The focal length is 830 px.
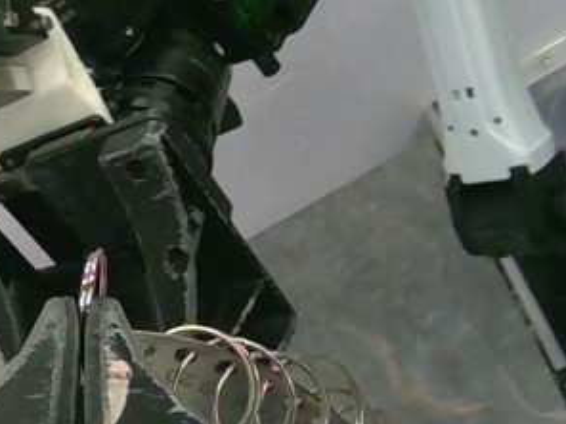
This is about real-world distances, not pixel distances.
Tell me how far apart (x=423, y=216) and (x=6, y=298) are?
63.3 cm

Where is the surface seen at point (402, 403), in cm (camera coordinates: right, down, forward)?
(9.6, 16.4, 74.4)

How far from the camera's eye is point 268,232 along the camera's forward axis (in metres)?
1.001

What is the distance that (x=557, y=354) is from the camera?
0.704 m

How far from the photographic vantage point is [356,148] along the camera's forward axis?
991mm

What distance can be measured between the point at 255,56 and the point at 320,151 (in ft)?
1.969

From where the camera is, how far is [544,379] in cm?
69.5

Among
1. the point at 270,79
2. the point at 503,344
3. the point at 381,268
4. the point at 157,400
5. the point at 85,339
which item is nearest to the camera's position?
the point at 157,400

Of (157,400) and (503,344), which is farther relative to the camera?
(503,344)

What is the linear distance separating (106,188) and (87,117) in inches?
1.02

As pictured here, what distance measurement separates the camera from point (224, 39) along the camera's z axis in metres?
0.385

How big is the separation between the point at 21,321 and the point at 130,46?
0.124m

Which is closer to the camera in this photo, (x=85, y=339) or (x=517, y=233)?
(x=85, y=339)

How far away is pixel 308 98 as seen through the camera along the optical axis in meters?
0.948

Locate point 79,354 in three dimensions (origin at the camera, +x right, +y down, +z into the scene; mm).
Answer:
(-28, 20, 112)

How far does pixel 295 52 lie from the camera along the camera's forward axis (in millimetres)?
913

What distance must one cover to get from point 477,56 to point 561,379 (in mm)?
260

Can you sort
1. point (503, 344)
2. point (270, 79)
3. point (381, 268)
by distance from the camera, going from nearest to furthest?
point (503, 344)
point (381, 268)
point (270, 79)

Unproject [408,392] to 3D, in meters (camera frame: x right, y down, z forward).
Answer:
(0.102, 0.155, 0.749)

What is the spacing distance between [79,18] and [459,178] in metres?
0.383

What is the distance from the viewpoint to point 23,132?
289 mm

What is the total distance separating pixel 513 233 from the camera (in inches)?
25.22

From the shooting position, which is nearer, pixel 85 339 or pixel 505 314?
pixel 85 339
